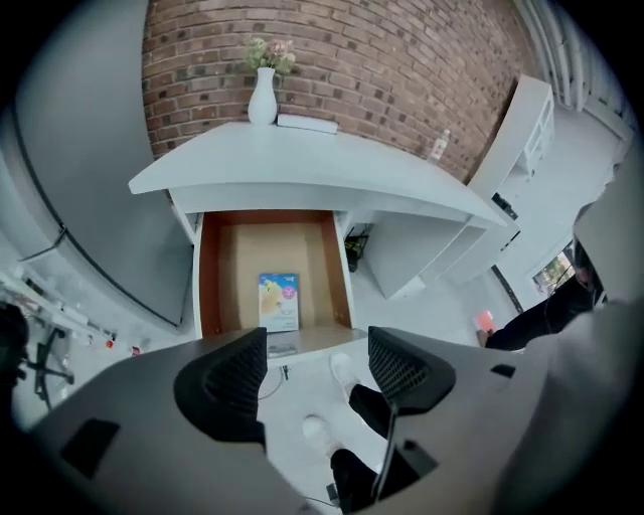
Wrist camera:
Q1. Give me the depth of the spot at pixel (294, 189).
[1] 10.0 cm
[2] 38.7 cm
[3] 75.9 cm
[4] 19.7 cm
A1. 4

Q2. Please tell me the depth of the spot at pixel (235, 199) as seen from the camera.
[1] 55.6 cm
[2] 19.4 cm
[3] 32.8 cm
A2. 2

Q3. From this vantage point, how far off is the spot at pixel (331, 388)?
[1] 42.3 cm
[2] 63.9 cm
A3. 2

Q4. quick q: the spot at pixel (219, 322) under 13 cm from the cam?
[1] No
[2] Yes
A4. 1

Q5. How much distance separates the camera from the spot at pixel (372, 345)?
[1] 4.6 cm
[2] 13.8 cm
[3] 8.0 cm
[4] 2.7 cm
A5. 3

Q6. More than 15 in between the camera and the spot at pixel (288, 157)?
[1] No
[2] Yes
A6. 1

